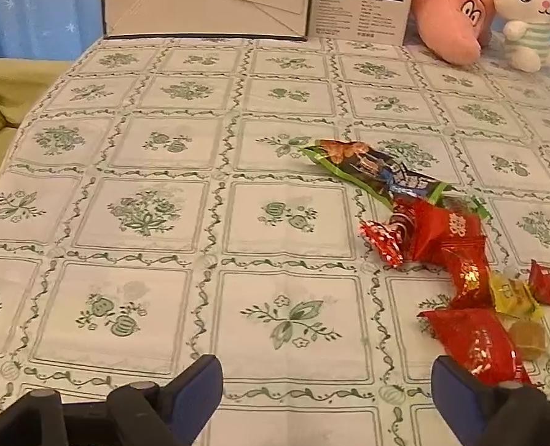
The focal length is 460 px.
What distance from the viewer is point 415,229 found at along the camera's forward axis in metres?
0.27

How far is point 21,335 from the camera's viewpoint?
22.8 centimetres

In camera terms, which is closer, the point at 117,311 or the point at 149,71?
the point at 117,311

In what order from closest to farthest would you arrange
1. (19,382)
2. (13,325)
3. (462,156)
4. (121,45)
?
(19,382) < (13,325) < (462,156) < (121,45)

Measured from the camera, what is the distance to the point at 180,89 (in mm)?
436

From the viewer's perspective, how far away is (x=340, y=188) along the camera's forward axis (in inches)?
13.27

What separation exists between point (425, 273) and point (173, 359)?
0.16 metres

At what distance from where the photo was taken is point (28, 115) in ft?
1.32

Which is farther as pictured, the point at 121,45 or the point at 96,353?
the point at 121,45

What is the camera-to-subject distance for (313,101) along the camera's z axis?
0.43m

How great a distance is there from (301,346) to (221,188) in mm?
141

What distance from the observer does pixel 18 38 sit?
1039 mm

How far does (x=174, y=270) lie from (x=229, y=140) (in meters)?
0.15

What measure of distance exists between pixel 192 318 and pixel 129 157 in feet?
0.55

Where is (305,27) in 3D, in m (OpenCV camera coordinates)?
(0.034, -0.253, 0.555)

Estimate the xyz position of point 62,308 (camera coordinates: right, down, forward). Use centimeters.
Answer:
(-12.4, 4.7, 24.4)

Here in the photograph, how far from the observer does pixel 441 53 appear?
1.776 ft
